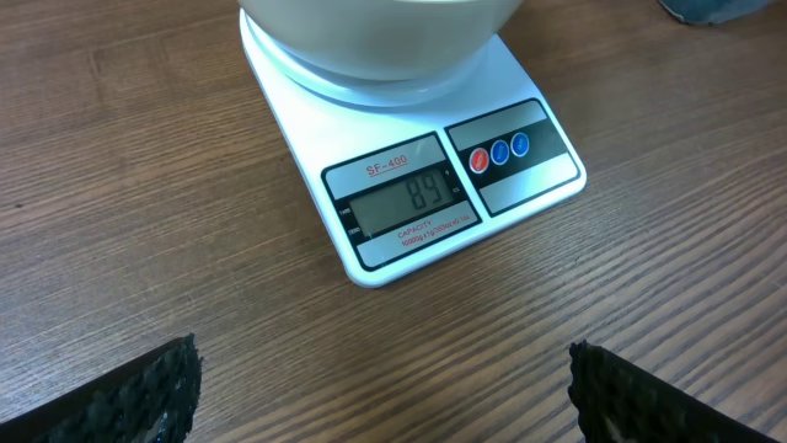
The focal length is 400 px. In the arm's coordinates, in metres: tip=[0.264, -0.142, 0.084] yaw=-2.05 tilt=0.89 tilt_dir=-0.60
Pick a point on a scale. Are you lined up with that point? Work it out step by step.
Scale: at (435, 155)
Where the gripper would land if lowered straight down: (359, 381)
Offset right in the picture ≈ 0.034 m
Offset up in the picture ≈ 0.112 m
Picture right, in the arm's axes = (cos(yaw), sin(yaw)) = (cos(-2.05), sin(-2.05)) = (-0.461, -0.887)
Picture up, in the arm's axes = (-sin(yaw), cos(yaw)) = (0.887, -0.461)
Move = offset right × picture right + offset up × picture up = 0.034 × (-0.461, -0.887) + 0.112 × (0.887, -0.461) = (0.084, -0.082) m
Goal = tip + move = (0.264, -0.142) + (0.084, -0.082) = (0.348, -0.224) m
Distance to move = √(0.084² + (-0.082)²) = 0.117 m
Lined up (within 0.02 m)? 0.117 ≥ 0.02, so no
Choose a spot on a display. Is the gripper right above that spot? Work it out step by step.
Display: at (395, 203)
Where the gripper would land if lowered straight down: (359, 381)
Offset right in the picture ≈ 0.013 m
Offset up in the picture ≈ 0.082 m
Picture right, in the arm's axes = (cos(yaw), sin(yaw)) = (cos(-2.05), sin(-2.05)) = (-0.461, -0.887)
Picture up, in the arm's axes = (-sin(yaw), cos(yaw)) = (0.887, -0.461)
Move = offset right × picture right + offset up × picture up = 0.013 × (-0.461, -0.887) + 0.082 × (0.887, -0.461) = (0.067, -0.049) m
Goal = tip + move = (0.264, -0.142) + (0.067, -0.049) = (0.331, -0.191) m
Distance to move = √(0.067² + (-0.049)²) = 0.083 m
Lined up (within 0.02 m)? 0.083 ≥ 0.02, so no
